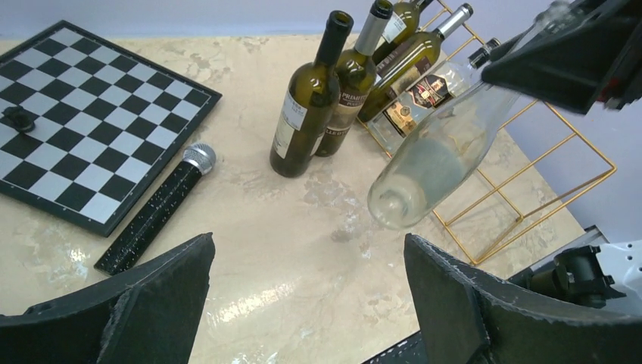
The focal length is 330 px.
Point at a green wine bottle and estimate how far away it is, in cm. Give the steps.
Pixel: (411, 60)
Edges: (400, 46), (423, 72)
Span in the image = √((423 - 400)² + (72 - 46)²) = 35 px
True span ≈ 7.0 cm
Depth = focal length · true span / span in the image = 330 · 7.0 / 35 = 66.0 cm
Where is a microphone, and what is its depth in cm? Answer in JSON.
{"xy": [126, 250], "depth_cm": 41.3}
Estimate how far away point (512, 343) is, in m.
0.072
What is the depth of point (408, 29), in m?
0.648
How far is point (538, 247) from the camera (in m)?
0.681
